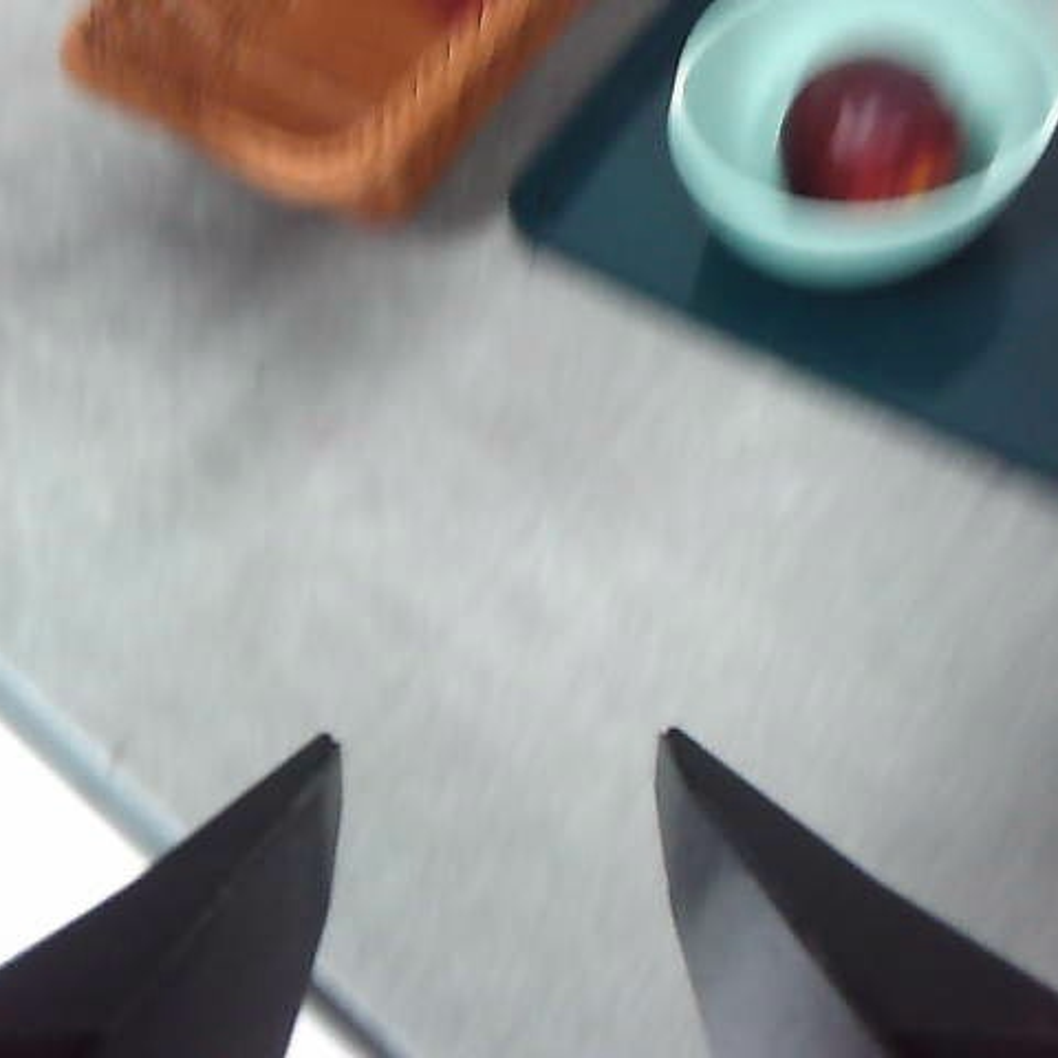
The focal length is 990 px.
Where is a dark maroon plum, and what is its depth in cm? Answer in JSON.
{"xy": [867, 128], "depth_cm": 32.5}
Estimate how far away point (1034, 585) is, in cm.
30.0
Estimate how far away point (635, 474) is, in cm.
34.7
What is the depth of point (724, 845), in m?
0.093
